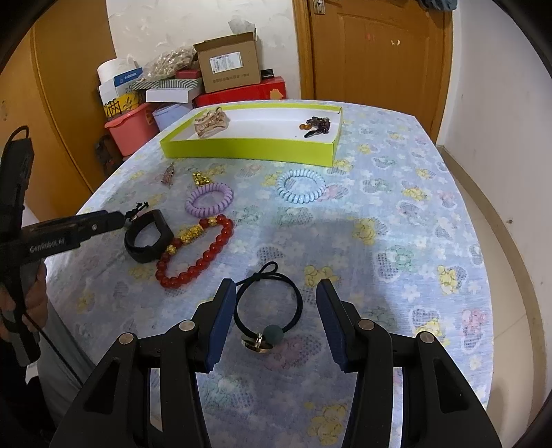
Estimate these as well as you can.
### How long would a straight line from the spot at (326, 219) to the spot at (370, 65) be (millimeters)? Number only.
1053

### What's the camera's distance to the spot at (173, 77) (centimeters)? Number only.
63.3

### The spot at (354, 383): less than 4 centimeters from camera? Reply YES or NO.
NO

